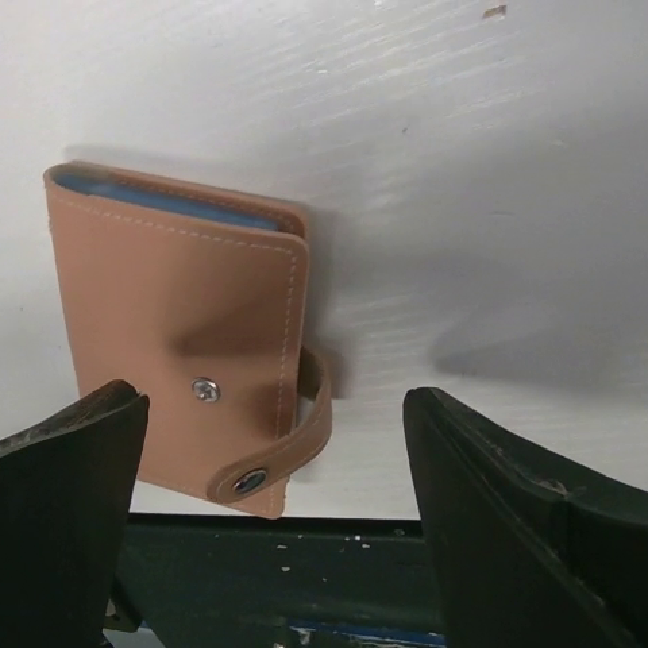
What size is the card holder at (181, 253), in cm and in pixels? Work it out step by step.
True size ≈ 8.4 cm
Edges: (173, 180), (216, 502)
Size in pixels = √((216 - 173)² + (502 - 180)²) = 325 px
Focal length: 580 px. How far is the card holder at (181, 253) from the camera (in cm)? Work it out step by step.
Depth = focal length × true size / size in pixels = 580 × 8.4 / 325 = 15.0 cm
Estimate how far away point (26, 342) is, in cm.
21.3
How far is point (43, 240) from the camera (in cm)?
18.1
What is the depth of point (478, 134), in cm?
12.0
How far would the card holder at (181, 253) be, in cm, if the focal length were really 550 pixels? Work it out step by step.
Depth = focal length × true size / size in pixels = 550 × 8.4 / 325 = 14.2 cm
